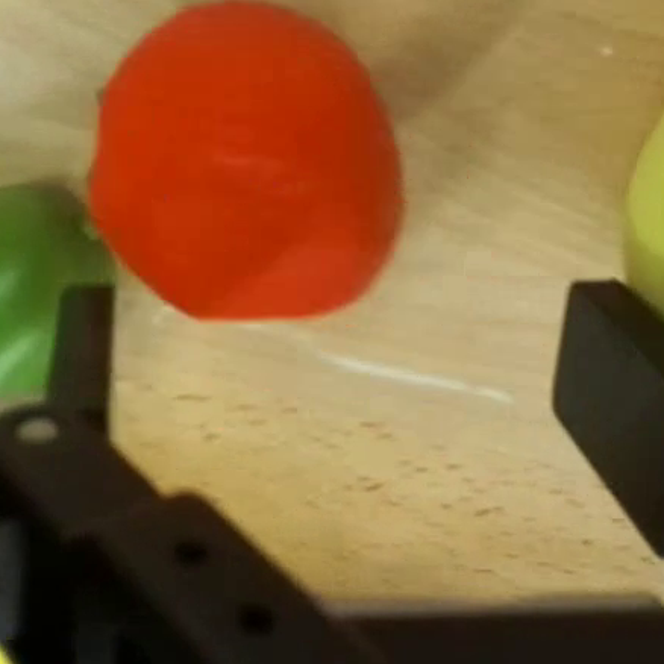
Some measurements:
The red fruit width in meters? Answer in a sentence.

The breadth of the red fruit is about 0.043 metres.

